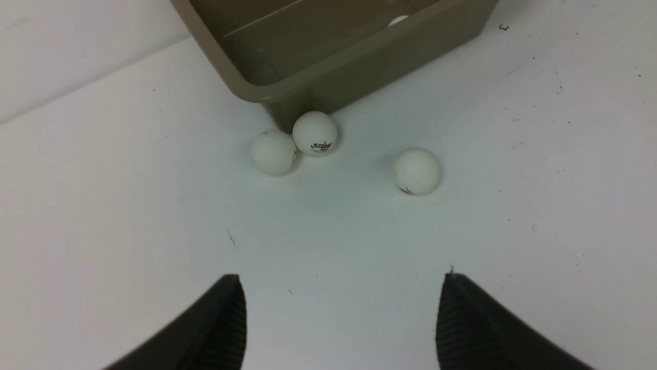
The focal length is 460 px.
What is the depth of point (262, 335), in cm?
34.2
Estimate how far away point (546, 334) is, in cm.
32.8
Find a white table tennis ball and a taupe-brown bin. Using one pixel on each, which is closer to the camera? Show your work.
White table tennis ball: pixel (416, 163), depth ≈ 37.1 cm
Taupe-brown bin: pixel (304, 54), depth ≈ 49.6 cm
Depths: 37.1 < 49.6
Closer: white table tennis ball
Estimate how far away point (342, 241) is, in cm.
37.7
